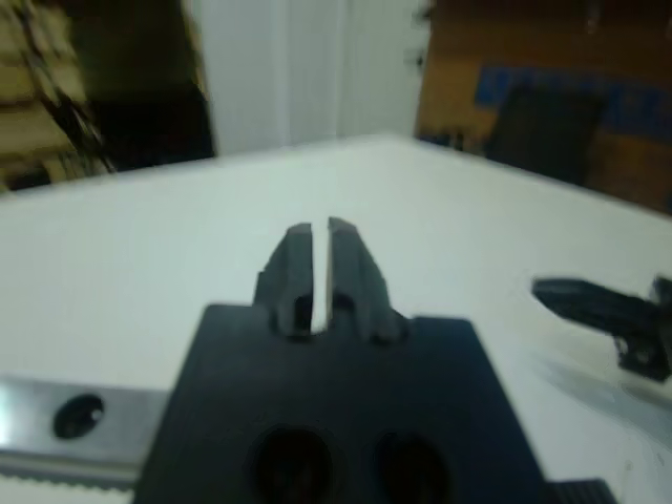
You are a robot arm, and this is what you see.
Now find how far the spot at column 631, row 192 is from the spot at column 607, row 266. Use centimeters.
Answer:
~128.7 centimeters
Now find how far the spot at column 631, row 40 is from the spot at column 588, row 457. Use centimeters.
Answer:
~166.9 centimeters
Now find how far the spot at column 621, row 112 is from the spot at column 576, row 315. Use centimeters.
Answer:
~153.5 centimeters
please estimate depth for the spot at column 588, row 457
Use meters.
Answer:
~0.203 meters
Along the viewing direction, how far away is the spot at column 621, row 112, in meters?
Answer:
~1.216 meters
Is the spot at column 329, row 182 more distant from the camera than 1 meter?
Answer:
no
